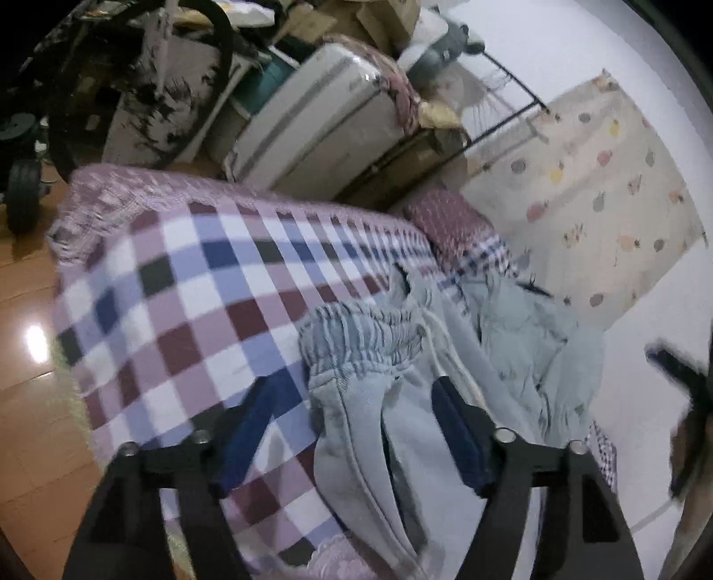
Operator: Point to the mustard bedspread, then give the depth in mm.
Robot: There isn't a mustard bedspread in this view.
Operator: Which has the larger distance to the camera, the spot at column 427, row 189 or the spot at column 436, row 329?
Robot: The spot at column 427, row 189, by depth.
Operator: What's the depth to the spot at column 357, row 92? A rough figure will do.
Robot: It's 617 mm away.
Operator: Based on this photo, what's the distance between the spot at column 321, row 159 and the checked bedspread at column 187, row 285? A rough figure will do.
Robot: Roughly 835 mm in a straight line.
